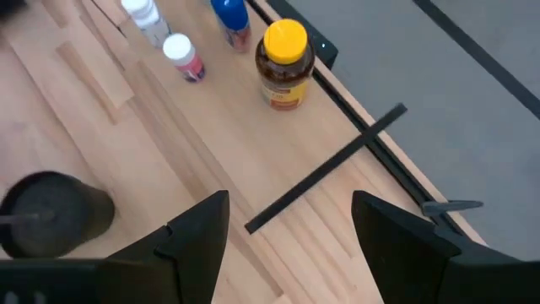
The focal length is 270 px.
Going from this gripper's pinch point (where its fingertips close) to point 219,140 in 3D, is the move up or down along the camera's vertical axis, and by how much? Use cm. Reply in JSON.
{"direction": "up", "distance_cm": 3.8}

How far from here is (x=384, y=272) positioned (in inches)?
3.30

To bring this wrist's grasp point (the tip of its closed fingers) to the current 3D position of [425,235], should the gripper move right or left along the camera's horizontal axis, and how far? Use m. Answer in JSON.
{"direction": "right", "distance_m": 0.029}

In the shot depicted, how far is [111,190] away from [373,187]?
0.434m

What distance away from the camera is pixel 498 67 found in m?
1.329

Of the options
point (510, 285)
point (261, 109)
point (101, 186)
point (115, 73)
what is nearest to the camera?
point (510, 285)

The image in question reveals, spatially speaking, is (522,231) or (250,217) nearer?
(250,217)

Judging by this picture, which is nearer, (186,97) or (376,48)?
(186,97)

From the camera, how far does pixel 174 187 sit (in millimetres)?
456

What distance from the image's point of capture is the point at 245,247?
1.425ft

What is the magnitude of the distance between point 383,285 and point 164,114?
464 millimetres

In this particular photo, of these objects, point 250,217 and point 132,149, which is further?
point 132,149

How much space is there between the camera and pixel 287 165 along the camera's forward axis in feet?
1.334

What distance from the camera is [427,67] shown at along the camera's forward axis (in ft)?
4.413

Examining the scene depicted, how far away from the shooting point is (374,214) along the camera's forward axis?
8.8 centimetres

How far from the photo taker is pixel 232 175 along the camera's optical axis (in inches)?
16.11

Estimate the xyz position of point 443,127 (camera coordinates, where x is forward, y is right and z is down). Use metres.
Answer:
(1.291, 0.830, -0.123)

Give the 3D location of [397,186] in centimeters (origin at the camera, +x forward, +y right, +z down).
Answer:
(43.8, 20.8, 5.3)

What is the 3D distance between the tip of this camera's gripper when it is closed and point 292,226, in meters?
0.343

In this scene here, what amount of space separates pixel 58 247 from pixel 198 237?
0.403 m

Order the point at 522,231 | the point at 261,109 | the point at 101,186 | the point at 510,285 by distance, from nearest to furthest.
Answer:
1. the point at 510,285
2. the point at 261,109
3. the point at 101,186
4. the point at 522,231

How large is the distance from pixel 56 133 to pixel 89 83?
0.107 meters

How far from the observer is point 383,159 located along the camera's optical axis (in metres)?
0.436

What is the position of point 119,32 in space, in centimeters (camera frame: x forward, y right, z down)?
(51.4, -28.1, -22.8)

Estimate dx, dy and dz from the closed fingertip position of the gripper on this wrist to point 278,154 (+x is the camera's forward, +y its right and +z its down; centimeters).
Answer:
(30.1, 0.4, -1.7)

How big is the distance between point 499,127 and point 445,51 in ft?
1.444

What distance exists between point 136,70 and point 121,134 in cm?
12.1
